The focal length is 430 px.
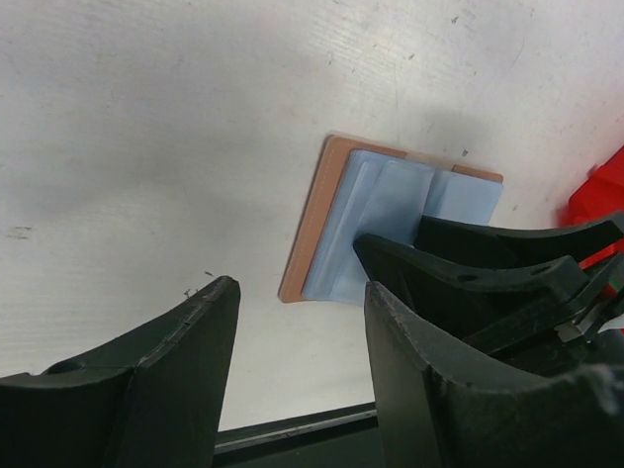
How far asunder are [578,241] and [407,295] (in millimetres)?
88

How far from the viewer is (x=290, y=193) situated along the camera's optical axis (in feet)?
0.766

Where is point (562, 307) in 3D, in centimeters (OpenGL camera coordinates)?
(9.2, -2.7, -15.5)

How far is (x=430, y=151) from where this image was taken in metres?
0.274

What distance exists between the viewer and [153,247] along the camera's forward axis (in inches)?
8.16

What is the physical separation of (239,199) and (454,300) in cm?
11.6

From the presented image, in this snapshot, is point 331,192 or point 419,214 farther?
point 419,214

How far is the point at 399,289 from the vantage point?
0.236 m

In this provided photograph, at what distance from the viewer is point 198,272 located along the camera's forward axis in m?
0.226

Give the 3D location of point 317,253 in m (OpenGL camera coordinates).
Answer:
(0.004, -0.012, -0.261)

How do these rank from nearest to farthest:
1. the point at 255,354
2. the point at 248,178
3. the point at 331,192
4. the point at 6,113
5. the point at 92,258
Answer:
the point at 6,113, the point at 92,258, the point at 248,178, the point at 331,192, the point at 255,354

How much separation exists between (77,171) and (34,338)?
3.30 inches

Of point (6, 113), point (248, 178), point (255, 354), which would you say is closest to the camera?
point (6, 113)

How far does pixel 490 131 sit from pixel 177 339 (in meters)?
0.272

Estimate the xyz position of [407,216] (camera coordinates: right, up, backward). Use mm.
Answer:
(62, 11, -275)

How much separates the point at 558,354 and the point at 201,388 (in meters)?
0.141

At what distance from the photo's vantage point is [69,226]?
183 millimetres

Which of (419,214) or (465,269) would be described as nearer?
(465,269)

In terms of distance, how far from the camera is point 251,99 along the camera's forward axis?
19.9cm

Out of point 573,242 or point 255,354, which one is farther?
point 255,354

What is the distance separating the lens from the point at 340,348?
316 millimetres

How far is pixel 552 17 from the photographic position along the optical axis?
0.908 ft

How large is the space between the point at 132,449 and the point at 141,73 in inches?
5.92
